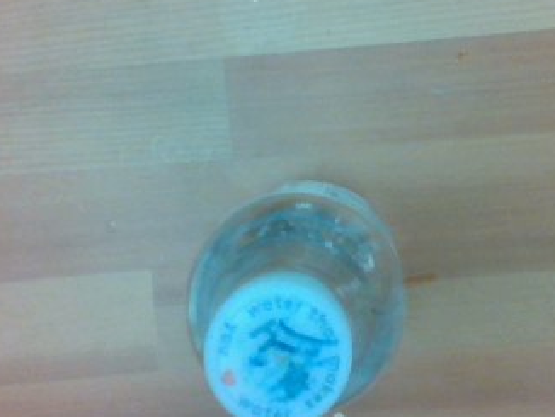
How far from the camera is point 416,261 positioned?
17.24 inches

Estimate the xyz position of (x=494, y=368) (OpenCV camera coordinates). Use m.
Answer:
(0.092, 0.067, 0.438)

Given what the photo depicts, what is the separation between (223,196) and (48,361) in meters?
0.102

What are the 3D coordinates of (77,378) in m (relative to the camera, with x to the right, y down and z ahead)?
(-0.085, 0.072, 0.450)

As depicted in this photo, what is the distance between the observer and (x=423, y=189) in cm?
43.7

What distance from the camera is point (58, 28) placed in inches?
17.43

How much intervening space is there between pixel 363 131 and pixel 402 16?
52 millimetres

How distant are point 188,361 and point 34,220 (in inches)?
3.51

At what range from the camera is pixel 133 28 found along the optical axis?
44.1 centimetres

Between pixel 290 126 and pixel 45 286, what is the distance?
0.125 m

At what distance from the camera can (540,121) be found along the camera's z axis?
1.420 ft

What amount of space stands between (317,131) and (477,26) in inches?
3.22

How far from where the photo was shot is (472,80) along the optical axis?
43.3cm

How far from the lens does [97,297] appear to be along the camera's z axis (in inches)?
17.66

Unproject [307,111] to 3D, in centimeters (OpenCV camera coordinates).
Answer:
(1.3, -4.1, 43.8)

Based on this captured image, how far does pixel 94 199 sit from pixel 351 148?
0.368ft

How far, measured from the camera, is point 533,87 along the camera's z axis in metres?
0.432

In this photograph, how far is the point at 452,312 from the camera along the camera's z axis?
437 mm
